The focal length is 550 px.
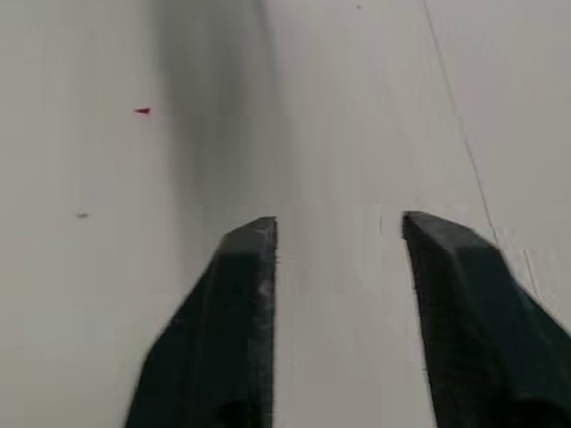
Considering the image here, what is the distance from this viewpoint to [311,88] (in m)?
0.303

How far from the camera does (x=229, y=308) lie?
7.0 cm

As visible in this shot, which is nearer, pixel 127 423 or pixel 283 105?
pixel 127 423

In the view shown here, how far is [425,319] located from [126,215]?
155 mm

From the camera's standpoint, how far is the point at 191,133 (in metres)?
0.248

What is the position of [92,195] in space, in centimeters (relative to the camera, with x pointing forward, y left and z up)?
(21.2, 7.4, 0.7)

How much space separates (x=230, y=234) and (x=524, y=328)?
44 millimetres

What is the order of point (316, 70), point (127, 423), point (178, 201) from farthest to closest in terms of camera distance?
1. point (316, 70)
2. point (178, 201)
3. point (127, 423)

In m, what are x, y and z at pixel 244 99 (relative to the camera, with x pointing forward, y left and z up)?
(0.273, 0.021, 0.057)

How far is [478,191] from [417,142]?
5.4 centimetres

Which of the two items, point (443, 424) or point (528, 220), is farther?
point (528, 220)

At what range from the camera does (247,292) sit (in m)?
0.073

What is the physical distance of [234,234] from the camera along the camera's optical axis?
0.088m

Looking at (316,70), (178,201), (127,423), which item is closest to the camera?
(127,423)

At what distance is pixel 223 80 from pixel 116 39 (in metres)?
0.054

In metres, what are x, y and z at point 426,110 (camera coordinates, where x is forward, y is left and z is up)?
(0.357, -0.093, 0.068)

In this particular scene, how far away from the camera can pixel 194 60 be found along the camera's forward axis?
26.5 cm

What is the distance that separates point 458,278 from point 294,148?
0.211 m

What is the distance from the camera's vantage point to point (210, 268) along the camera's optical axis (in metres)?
0.078

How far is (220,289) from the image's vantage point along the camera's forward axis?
73 millimetres

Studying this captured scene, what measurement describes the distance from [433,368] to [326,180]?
0.204 metres

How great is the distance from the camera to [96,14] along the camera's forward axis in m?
0.245

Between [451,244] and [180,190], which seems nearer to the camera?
[451,244]
